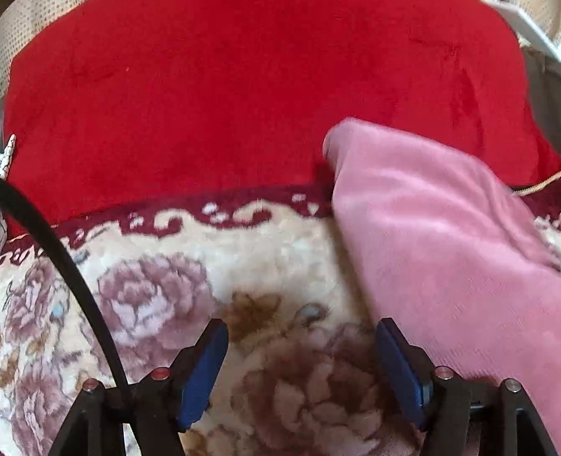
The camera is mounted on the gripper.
camera to the floral blanket at (155, 286) distance pls
Reply in plain English. -> Measured from the camera, the floral blanket at (155, 286) is 22.4 centimeters away.
Between the spot at (123, 232) and the spot at (236, 386), which is further from where the shot was taken? Reply in plain English. -> Measured from the camera, the farther of the spot at (236, 386) and the spot at (123, 232) is the spot at (123, 232).
Which of the two, the spot at (285, 227) or the spot at (261, 283), is further from the camera? Reply in plain English. -> In this photo, of the spot at (285, 227) and the spot at (261, 283), the more distant one is the spot at (285, 227).
Checking: how far is the spot at (292, 213) from the floral blanket at (155, 286)? Reply in plain English. -> The real-world distance between the spot at (292, 213) and the floral blanket at (155, 286) is approximately 16.5 centimeters.
How far is it from the spot at (123, 232) over to the spot at (341, 115)? Reply in plain English. -> The vector from the spot at (123, 232) to the spot at (341, 115) has a length of 34.6 centimeters.
Give me the direct distance from the spot at (261, 283) to the spot at (285, 227). Reply in plain English. -> Measured point to point, the spot at (261, 283) and the spot at (285, 227) are 7.3 centimeters apart.
From the camera's point of view, is the spot at (263, 219) more than 70 centimeters away? Answer yes or no. -> No.
